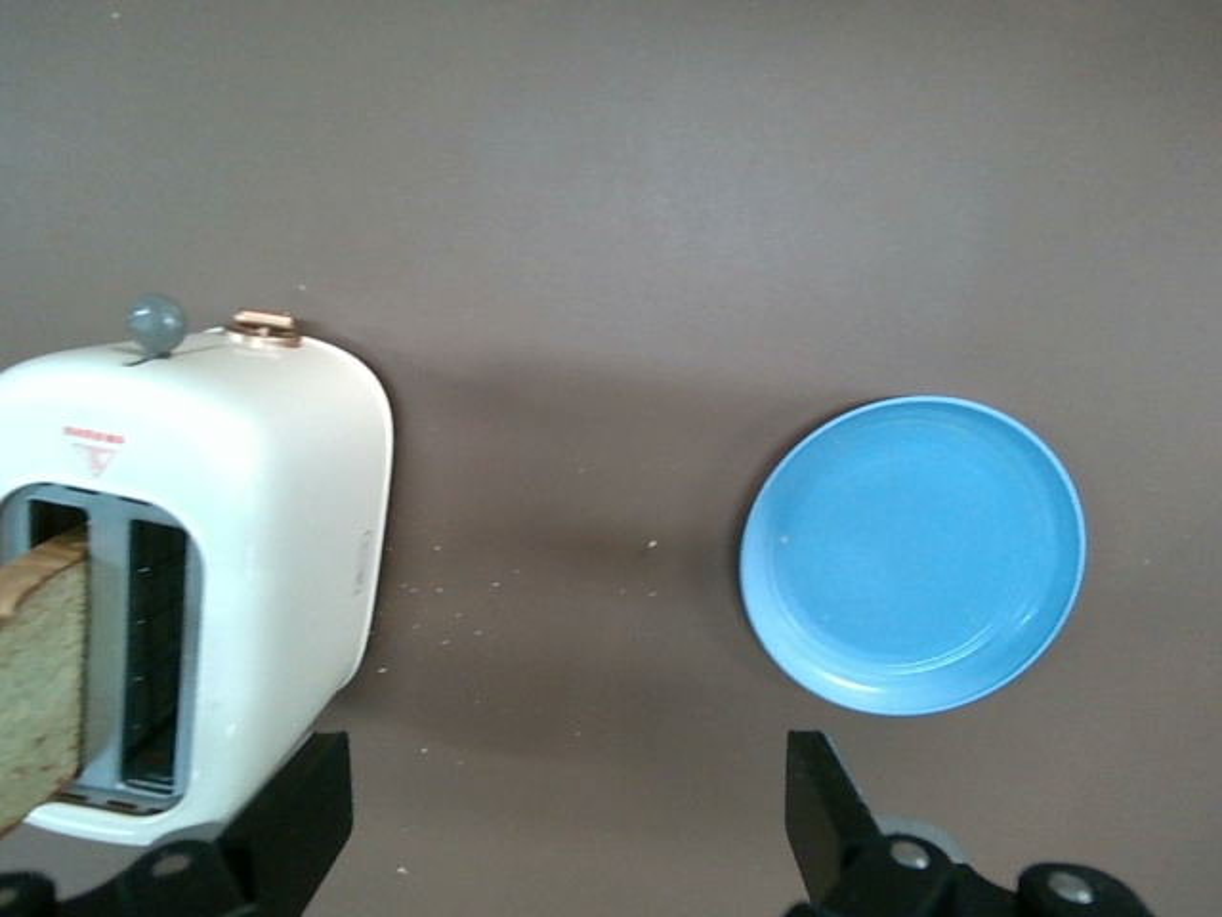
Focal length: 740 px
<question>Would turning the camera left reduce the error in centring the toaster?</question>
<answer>Yes</answer>
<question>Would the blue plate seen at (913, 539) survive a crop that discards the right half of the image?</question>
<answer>No</answer>
